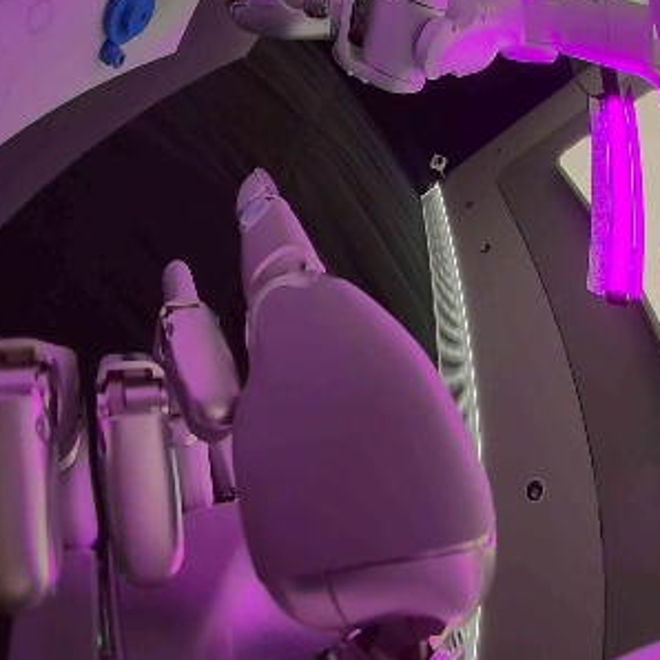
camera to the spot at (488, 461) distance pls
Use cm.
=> 138.8
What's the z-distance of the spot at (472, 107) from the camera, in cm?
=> 245.0
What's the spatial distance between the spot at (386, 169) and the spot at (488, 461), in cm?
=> 186.8
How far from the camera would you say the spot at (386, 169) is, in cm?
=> 235.0
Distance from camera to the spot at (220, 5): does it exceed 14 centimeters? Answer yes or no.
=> yes
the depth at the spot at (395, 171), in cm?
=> 257.6
